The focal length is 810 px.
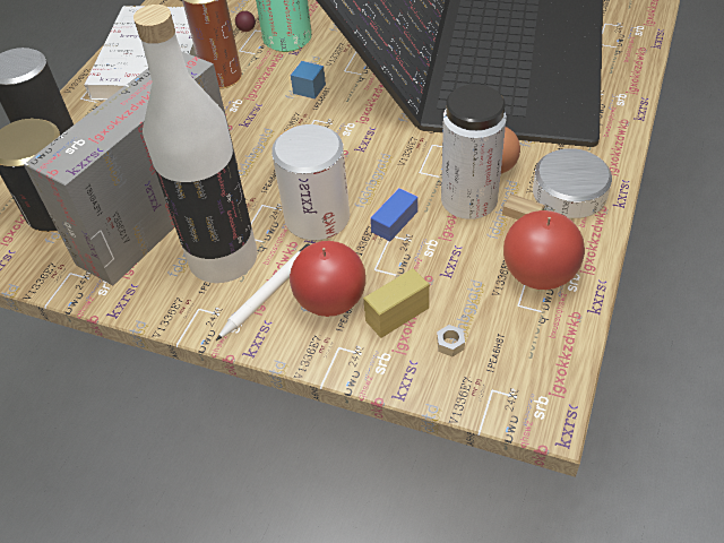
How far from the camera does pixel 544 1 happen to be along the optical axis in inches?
45.22

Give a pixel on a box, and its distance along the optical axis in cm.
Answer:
(110, 180), 80.4 cm

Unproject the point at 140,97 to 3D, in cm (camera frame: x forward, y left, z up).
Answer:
(83.2, 22.5, 17.7)

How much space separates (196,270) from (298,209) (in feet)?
0.413

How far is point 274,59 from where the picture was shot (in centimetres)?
111.5

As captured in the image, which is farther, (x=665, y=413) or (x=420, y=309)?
(x=665, y=413)

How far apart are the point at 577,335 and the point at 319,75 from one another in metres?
0.483

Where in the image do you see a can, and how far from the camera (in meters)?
(27, 87), 0.924 meters

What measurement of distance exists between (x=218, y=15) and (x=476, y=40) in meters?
0.347

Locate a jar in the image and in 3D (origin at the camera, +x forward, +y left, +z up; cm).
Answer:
(472, 151), at (82.0, -11.3, 12.3)

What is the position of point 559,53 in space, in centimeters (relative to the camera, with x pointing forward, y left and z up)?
(107.0, -26.4, 29.1)

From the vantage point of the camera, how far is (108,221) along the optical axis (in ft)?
2.706

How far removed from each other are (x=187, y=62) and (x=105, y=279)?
0.811 ft

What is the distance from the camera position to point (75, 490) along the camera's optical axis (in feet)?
4.597

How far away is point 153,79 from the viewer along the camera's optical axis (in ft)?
2.284

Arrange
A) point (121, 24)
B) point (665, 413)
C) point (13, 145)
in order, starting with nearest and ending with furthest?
1. point (13, 145)
2. point (121, 24)
3. point (665, 413)

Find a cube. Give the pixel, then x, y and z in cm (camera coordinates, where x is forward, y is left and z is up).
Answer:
(308, 79), at (103.3, 6.8, 24.4)

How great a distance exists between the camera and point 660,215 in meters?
1.724

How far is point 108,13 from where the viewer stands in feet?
7.652

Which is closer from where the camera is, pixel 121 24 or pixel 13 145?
pixel 13 145

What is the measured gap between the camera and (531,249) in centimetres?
78.7
